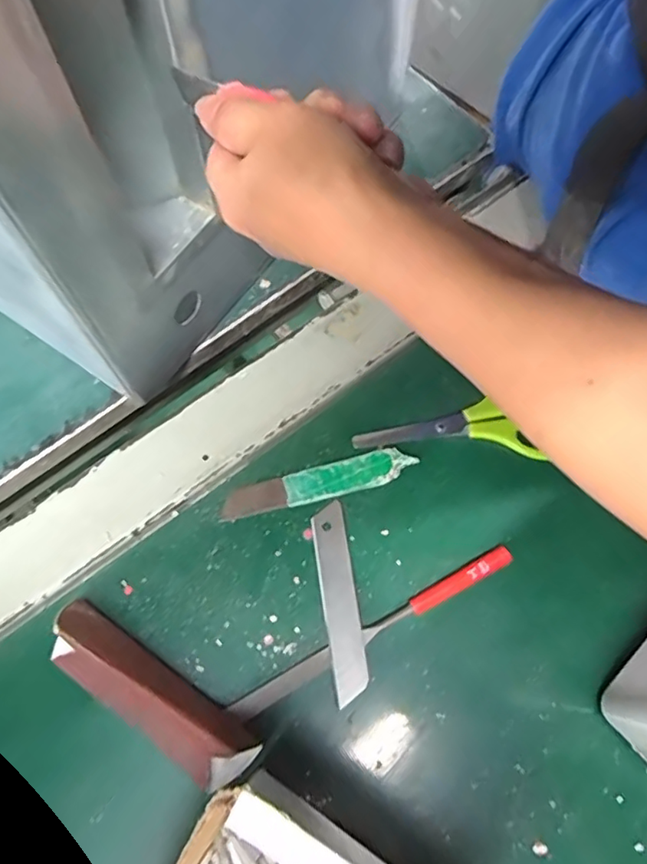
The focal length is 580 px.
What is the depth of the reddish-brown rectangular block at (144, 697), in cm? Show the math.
Edges: (57, 616), (243, 772)
Actual size ≈ 11.7 cm
Size in pixels = √((243 - 57)² + (772 - 616)²) = 243 px
Depth = focal length × actual size / size in pixels = 580 × 11.7 / 243 = 27.9 cm
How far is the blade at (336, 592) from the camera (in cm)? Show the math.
Edges: (325, 506), (355, 699)
Actual size ≈ 10.4 cm
Size in pixels = √((355 - 325)² + (699 - 506)²) = 195 px
Depth = focal length × actual size / size in pixels = 580 × 10.4 / 195 = 30.9 cm
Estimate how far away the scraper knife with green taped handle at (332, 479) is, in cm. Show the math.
Edges: (221, 510), (417, 458)
Actual size ≈ 11.7 cm
Size in pixels = √((417 - 221)² + (510 - 458)²) = 203 px
Depth = focal length × actual size / size in pixels = 580 × 11.7 / 203 = 33.4 cm
